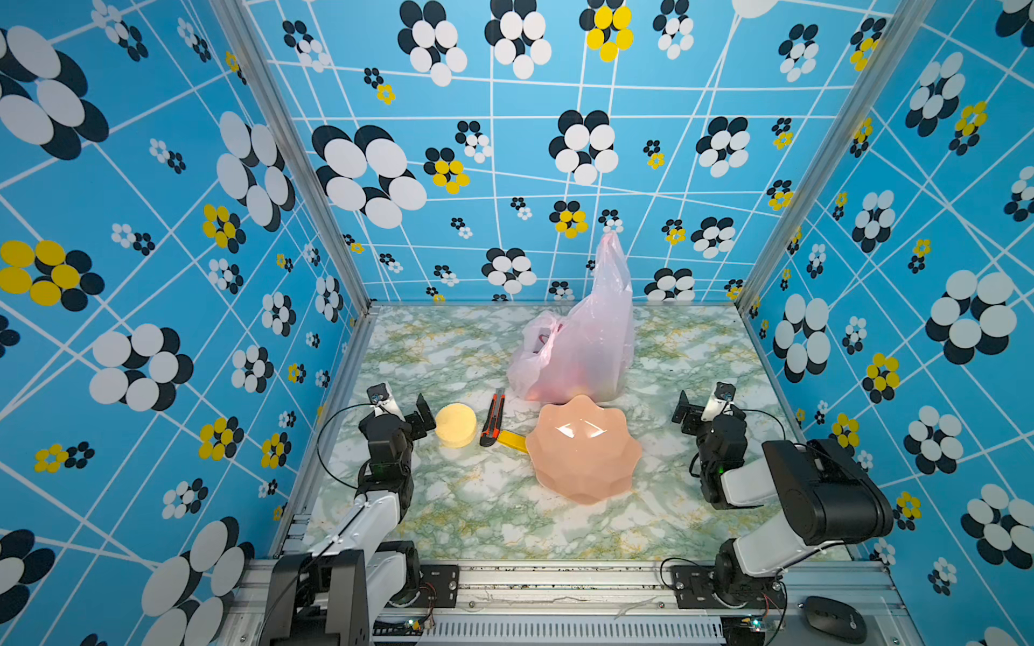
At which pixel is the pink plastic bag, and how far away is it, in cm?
(582, 351), 90.1 cm
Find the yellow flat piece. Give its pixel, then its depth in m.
(509, 439), 0.938 m
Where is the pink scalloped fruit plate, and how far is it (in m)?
(581, 450), 0.927 m
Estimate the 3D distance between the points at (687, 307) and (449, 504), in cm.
88.2
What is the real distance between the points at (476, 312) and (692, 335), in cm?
64.5
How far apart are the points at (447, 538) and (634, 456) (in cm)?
43.6
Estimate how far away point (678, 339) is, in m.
1.143
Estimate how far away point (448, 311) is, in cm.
121.7
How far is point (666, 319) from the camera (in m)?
1.190
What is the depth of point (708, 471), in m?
0.738
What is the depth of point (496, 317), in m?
1.203
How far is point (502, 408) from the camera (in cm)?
100.0
